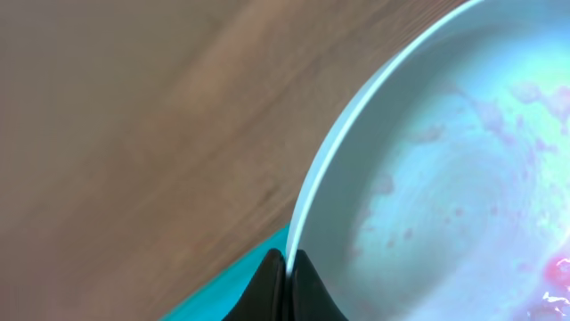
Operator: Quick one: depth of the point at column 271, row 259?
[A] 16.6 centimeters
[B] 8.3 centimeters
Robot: B
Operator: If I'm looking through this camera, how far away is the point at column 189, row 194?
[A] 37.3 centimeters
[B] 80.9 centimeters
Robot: A
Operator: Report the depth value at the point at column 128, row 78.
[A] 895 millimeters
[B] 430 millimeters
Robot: B
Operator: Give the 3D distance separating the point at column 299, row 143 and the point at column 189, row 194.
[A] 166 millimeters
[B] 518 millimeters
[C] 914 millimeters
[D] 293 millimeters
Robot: A
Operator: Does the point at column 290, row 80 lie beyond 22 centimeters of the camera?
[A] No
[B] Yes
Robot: B
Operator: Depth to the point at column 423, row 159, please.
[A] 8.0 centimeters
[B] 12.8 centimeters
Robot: B
